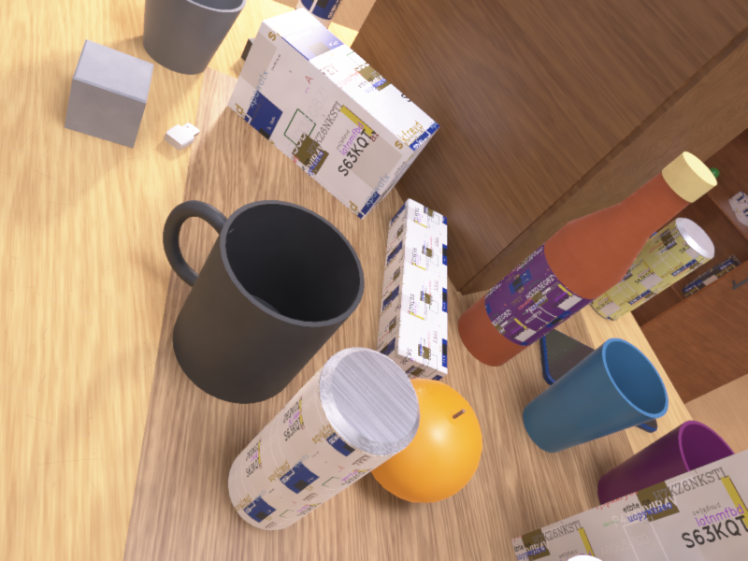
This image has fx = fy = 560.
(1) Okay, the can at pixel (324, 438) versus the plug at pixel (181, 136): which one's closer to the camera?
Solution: The can
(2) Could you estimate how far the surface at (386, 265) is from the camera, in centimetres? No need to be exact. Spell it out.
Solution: Fifty-one centimetres
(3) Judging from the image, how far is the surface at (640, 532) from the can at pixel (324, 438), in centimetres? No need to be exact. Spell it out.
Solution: Twenty-one centimetres
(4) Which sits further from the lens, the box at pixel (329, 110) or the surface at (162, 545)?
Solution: The box at pixel (329, 110)
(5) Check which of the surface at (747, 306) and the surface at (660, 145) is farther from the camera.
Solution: The surface at (747, 306)
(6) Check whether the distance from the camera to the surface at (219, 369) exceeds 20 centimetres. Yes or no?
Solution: Yes
